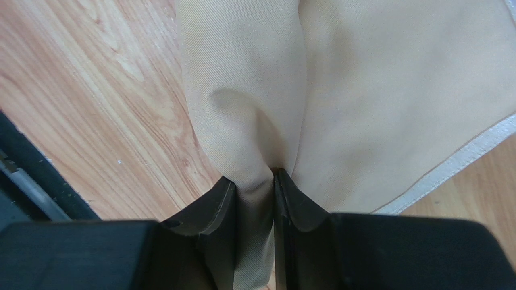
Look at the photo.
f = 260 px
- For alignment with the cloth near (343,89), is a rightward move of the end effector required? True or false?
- True.
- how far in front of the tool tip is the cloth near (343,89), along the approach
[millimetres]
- 31 millimetres.
